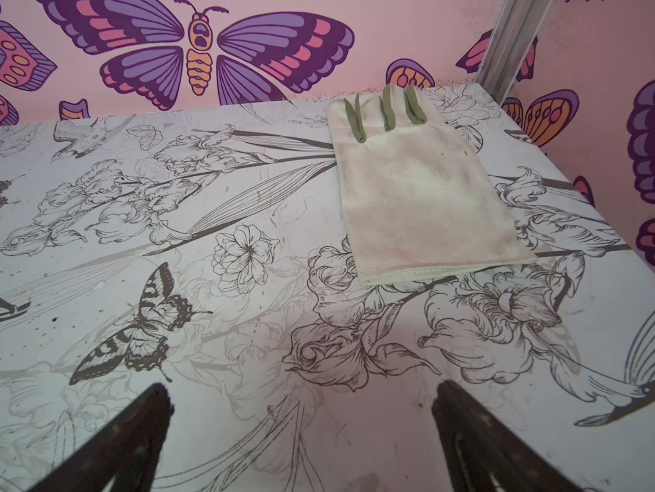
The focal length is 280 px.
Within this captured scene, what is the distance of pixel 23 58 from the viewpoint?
12.69 inches

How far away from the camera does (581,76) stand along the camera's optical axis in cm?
31.1

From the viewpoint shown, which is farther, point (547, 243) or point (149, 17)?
point (149, 17)

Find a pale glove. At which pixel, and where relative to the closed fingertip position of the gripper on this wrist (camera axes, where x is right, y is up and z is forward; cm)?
(417, 191), offset (8.7, 9.5, 16.0)

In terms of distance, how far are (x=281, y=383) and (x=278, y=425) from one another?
0.81 inches

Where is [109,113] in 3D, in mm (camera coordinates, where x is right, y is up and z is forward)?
(-331, 186, 383)

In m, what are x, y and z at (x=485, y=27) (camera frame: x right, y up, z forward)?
(0.203, 0.265, 0.377)

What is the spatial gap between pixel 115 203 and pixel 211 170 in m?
0.099

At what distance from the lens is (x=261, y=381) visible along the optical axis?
168 millimetres

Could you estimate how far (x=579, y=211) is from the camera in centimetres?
25.3

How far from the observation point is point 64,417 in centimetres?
15.1

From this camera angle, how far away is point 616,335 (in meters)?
0.191

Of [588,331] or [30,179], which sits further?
[30,179]

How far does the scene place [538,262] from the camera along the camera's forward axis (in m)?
0.222

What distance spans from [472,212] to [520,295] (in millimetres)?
67

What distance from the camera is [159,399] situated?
88mm

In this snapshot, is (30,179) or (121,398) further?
(30,179)

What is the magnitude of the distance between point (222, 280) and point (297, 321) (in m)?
0.067
